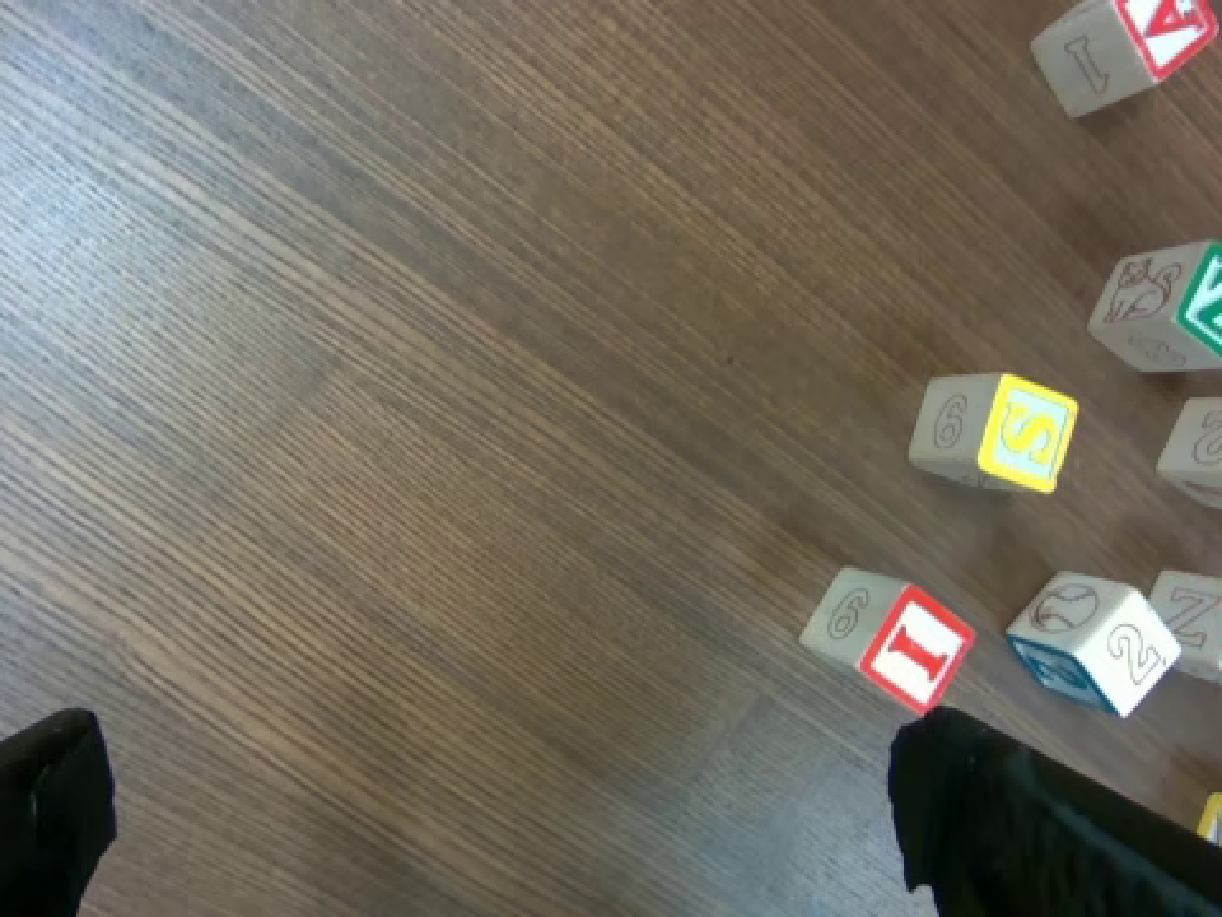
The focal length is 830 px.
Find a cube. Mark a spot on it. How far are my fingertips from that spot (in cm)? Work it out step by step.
Where the fingertips would meet: pixel (509, 753), depth: about 9.5 cm
Cube: pixel (1088, 635), depth: about 25.3 cm
Ahead = object depth - fingertip depth = 25.3 - 9.5 = 15.8 cm
Right of the fingertips: about 17.8 cm
Down from the fingertips: about 2.0 cm
Straight-line distance = sqrt(ahead^2 + right^2 + down^2) = sqrt(15.8^2 + 17.8^2 + 2.0^2) = 23.9 cm
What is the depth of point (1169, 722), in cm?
29.8
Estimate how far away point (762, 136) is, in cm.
25.5
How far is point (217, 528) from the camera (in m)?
0.223
